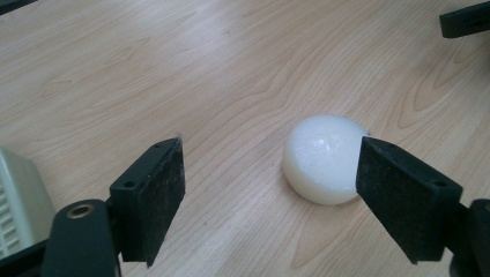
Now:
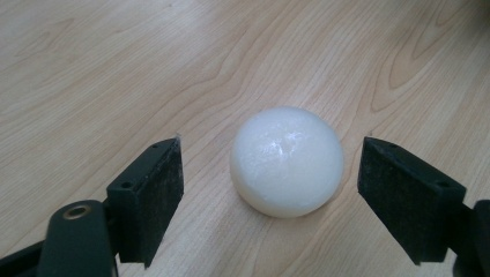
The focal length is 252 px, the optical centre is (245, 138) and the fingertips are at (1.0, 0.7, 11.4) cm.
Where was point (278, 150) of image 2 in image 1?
[325, 145]
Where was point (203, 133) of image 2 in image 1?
[257, 133]
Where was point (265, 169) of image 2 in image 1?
[315, 159]
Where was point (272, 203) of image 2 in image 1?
[318, 189]
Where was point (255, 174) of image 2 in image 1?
[308, 163]
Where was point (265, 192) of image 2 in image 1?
[315, 176]
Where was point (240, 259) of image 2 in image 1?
[286, 236]
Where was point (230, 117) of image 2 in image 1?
[279, 122]
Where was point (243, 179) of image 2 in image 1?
[297, 166]
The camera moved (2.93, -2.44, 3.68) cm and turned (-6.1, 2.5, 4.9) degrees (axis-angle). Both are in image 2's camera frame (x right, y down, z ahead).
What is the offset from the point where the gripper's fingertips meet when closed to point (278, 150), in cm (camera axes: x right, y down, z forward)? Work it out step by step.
Same point in image 1: (325, 145)
Lens distortion: small
Without the rotation = (325, 145) rotated by (6.1, -2.5, -4.9) degrees = (313, 112)
Disparity in y = 112 - 150 = -38 px
Pixels from centre = 112 - 138 = -26 px
Depth = (focal length × move down - pixels from centre × move ahead) / disparity = (252 × (-2.44) - (-26) × 3.68) / (-38) = (-614.88 - (-95.68)) / (-38) = -519.2 / (-38) = 13.7 cm
Right of the camera = (x - centre x) × depth / focal length = (278 - 245) × 13.7 / 252 = 1.8 cm
Down from the camera = (y - centre y) × depth / focal length = (150 - 138) × 13.7 / 252 = 0.7 cm
Offset = (right, down, depth) - fingertips = (1.8, 0.7, 13.7) - (1.0, 0.7, 11.4) = (0.8, 0.0, 2.3) cm
Between the fingers? no
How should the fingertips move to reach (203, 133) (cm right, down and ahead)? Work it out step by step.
Same point in image 1: (257, 133)
Lens distortion: small
Without the rotation = (257, 133) rotated by (6.1, -2.5, -4.9) degrees = (244, 106)
Disparity in x = 244 - 203 = 41 px
Pixels from centre = 244 - 245 = -1 px
Depth = (focal length × move right - pixels from centre × move ahead) / disparity = (252 × 2.93 - (-1) × 3.68) / 41 = (738.36 - (-3.68)) / 41 = 742.04 / 41 = 18.1 cm
Right of the camera = (x - centre x) × depth / focal length = (203 - 245) × 18.1 / 252 = -3.0 cm
Down from the camera = (y - centre y) × depth / focal length = (133 - 138) × 18.1 / 252 = -0.4 cm
Offset = (right, down, depth) - fingertips = (-3.0, -0.4, 18.1) - (1.0, 0.7, 11.4) = (-4.0, -1.1, 6.7) cm
Between the fingers? no
